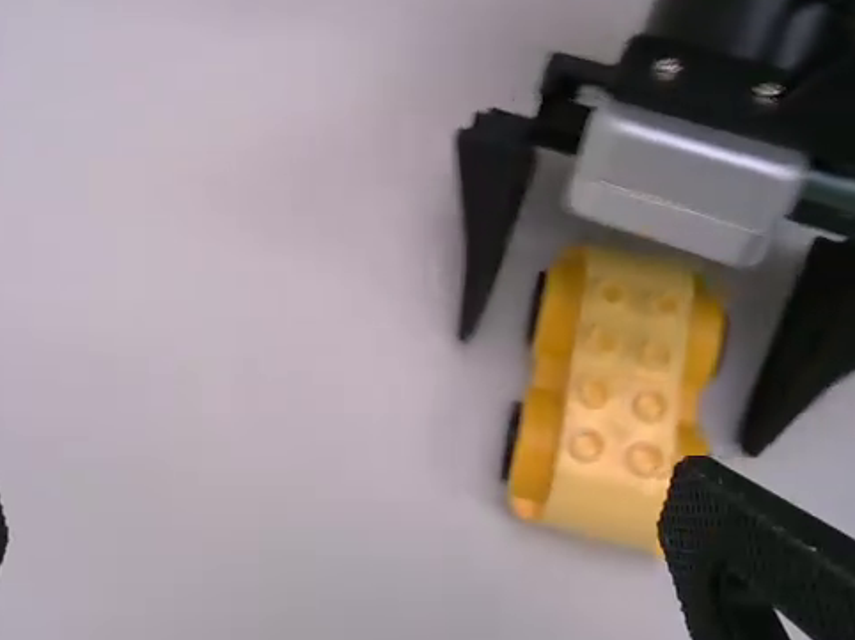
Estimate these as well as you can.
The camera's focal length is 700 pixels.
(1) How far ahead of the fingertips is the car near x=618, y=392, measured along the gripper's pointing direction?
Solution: 0.10 meters.
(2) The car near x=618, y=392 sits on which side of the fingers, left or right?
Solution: Right.
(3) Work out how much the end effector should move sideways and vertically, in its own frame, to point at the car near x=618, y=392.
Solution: Right: 0.09 meters, then down: 0.06 meters.
